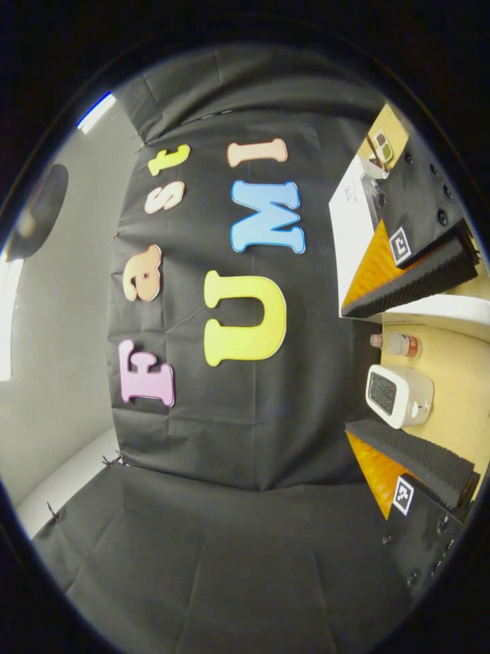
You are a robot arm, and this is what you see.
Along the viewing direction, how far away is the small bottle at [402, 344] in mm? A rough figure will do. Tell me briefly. Roughly 430 millimetres.
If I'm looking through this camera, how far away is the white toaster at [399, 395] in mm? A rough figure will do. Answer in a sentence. The depth is 377 millimetres.
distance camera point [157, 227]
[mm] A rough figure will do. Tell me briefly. Maybe 894 millimetres.
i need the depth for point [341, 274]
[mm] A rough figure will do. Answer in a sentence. The depth is 607 millimetres.
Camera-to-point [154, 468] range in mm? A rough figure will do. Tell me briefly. Estimated at 802 millimetres.
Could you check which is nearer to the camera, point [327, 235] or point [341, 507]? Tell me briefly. Should be point [341, 507].
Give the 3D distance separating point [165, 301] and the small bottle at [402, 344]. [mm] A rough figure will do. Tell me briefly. Approximately 971 millimetres.
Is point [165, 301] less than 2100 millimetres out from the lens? yep
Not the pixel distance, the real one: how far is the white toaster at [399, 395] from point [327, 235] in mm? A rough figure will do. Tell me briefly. approx 655 millimetres
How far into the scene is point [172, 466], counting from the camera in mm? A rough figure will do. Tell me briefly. 786 millimetres.
